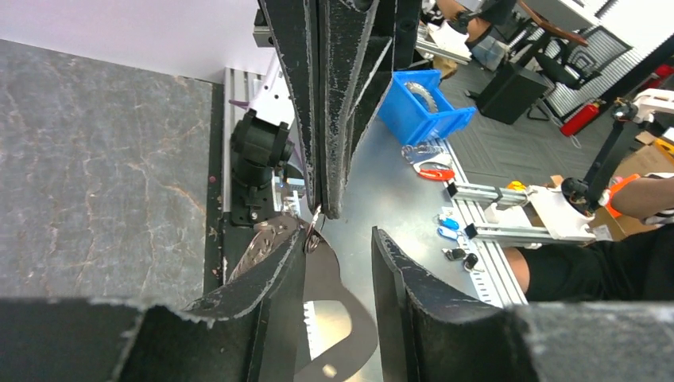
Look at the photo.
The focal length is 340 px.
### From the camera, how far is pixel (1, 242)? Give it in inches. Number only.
15.9

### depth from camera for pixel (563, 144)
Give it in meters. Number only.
3.457

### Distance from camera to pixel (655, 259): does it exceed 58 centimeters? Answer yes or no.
Yes

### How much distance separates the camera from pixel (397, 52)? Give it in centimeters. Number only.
16.1

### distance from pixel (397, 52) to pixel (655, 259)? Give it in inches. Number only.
39.7

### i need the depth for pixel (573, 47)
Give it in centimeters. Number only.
338.2

